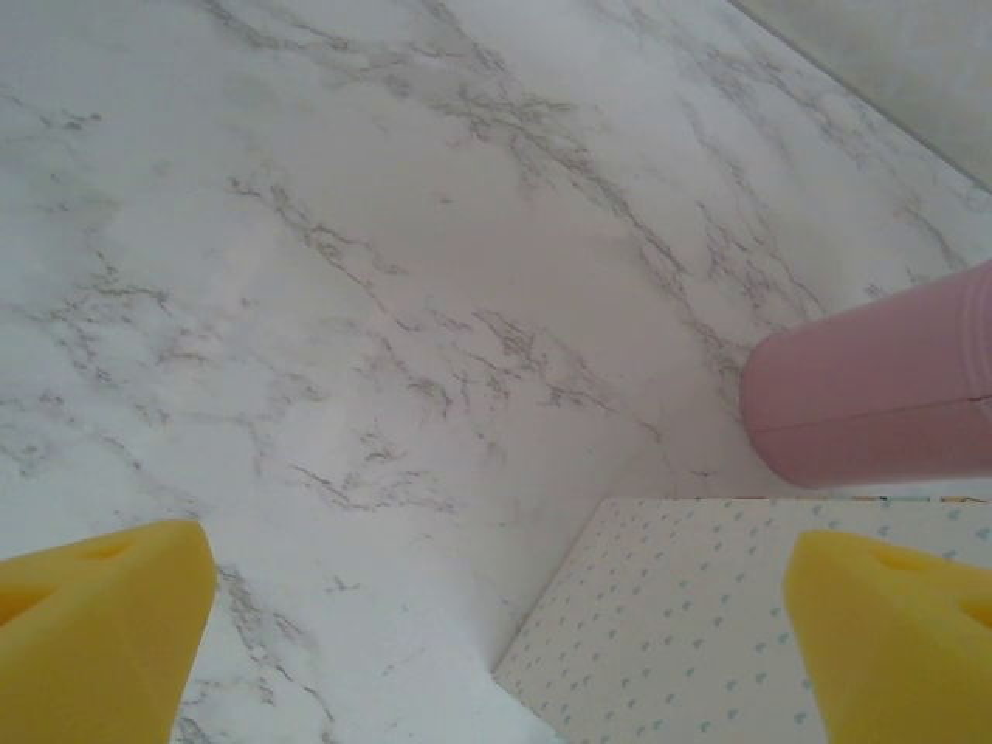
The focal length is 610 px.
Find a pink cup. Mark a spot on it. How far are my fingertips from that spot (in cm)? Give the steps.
Where the fingertips would meet: at (499, 559), depth ≈ 9.5 cm
Pink cup: at (873, 394), depth ≈ 30.1 cm
Forward = object depth - fingertip depth = 30.1 - 9.5 = 20.6 cm
Right of the fingertips ≈ 19.0 cm
Down from the fingertips ≈ -1.8 cm
Straight-line distance = √(forward² + right² + down²) = √(20.6² + 19.0² + (-1.8)²) = 28.1 cm
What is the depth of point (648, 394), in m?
0.360
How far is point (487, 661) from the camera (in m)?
0.295
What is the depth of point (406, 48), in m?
0.352
